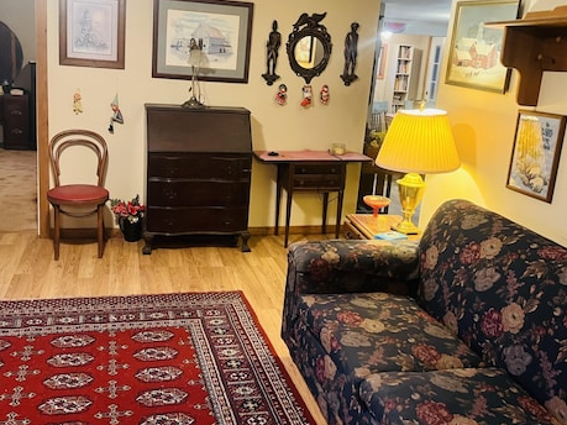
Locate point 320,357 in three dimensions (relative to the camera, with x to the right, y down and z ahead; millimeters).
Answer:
(146, 581, 2321)

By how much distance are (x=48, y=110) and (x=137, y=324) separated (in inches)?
74.1

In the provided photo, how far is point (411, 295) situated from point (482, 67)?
1.23 metres

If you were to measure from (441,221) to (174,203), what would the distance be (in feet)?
6.47

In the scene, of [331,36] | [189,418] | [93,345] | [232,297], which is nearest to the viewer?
[189,418]

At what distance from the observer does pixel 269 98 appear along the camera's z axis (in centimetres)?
443

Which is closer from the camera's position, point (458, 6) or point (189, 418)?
point (189, 418)

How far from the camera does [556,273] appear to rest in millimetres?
2019

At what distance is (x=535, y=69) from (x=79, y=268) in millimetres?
2866

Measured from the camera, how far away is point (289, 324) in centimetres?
269

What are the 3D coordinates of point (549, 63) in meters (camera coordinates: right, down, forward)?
(1.12, -0.63, 2.48)

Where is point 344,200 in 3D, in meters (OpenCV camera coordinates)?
(0.51, -0.10, 4.90)

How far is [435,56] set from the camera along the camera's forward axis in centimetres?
1079

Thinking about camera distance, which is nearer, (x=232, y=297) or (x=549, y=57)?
(x=549, y=57)

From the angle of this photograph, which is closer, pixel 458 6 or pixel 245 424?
pixel 245 424

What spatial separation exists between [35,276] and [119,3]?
6.45 ft

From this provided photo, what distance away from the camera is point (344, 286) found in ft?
8.63

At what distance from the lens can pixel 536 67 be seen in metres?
2.51

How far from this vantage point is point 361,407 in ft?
6.40

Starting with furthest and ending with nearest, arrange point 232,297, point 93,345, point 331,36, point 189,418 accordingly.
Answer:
point 331,36 > point 232,297 > point 93,345 > point 189,418

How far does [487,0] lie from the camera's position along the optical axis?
2.95 m

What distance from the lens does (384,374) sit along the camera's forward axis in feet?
6.36

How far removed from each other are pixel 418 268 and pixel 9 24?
6.75m
